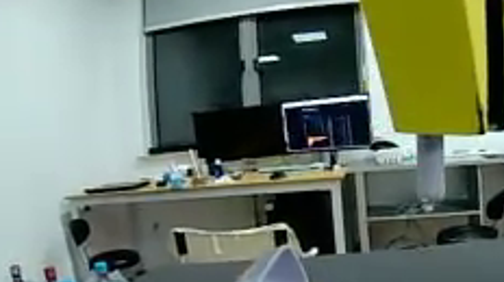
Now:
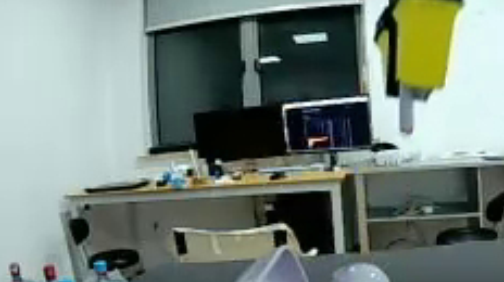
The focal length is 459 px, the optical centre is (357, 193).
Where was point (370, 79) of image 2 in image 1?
[369, 77]
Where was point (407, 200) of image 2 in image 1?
[407, 199]
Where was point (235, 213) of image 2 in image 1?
[235, 213]
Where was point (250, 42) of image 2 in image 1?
[249, 41]
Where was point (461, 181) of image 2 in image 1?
[461, 179]
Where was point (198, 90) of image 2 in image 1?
[197, 89]
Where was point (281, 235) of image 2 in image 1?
[281, 234]
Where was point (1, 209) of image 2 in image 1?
[1, 211]
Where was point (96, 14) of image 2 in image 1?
[95, 15]
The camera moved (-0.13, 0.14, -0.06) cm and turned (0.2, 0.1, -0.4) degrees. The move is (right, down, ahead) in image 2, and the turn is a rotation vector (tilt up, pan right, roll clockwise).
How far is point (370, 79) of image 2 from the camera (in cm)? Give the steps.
Match in image 1: (369, 77)
Lens distortion: small
Without the rotation = (369, 77) rotated by (-0.2, -0.1, 0.4) degrees = (369, 79)
Shift in x = 369 - 370 = -1 px, too small to triangulate
Depth by eye: about 298.9 cm
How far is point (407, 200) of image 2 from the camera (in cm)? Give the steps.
Match in image 1: (407, 199)
Lens distortion: small
Without the rotation = (407, 199) rotated by (-0.2, -0.1, 0.4) degrees = (406, 201)
Shift in x = 406 - 407 = -1 px, too small to triangulate
Depth by eye: about 268.0 cm
